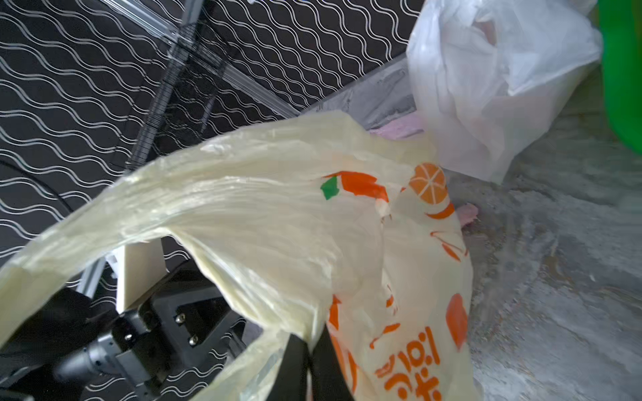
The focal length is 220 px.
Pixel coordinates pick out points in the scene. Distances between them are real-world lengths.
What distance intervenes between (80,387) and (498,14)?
49.0cm

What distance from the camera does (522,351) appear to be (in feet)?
0.768

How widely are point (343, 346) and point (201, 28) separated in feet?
2.484

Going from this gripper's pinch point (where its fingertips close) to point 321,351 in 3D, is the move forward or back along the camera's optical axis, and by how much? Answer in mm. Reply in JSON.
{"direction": "back", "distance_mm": 23}

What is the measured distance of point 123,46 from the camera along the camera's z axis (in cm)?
56.6

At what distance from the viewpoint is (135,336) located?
0.548ft

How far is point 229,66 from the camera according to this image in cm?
71.2

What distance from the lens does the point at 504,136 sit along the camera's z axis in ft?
0.798

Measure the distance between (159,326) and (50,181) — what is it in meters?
0.548

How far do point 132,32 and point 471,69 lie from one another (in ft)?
2.515

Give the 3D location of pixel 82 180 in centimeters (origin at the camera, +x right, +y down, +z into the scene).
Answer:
(-52.0, -3.3, 50.9)

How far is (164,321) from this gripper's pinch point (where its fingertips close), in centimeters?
14.5

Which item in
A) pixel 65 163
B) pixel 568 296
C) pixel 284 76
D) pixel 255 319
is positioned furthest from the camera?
pixel 284 76

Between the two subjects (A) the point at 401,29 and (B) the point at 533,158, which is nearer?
(B) the point at 533,158

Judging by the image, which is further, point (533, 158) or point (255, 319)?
point (533, 158)

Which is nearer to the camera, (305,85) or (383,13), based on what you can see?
(383,13)

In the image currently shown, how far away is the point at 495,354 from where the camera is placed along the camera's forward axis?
0.815 ft

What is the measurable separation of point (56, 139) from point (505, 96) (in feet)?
2.612

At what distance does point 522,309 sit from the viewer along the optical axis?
24.3 cm

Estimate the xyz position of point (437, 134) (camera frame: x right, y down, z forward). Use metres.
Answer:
(0.155, -0.071, 0.277)

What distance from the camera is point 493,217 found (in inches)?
11.33

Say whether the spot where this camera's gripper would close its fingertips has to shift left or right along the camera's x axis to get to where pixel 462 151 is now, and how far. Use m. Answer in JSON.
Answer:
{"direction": "right", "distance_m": 0.187}

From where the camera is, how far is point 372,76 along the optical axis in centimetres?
56.0

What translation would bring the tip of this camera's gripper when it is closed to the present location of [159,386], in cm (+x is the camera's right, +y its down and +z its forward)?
(-11.7, 8.5, 7.7)

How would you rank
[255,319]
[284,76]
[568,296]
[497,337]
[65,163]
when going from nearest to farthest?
[255,319], [568,296], [497,337], [65,163], [284,76]

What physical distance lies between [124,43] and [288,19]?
42.2cm

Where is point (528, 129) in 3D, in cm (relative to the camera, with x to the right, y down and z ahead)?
(23.5, -6.8, 24.3)
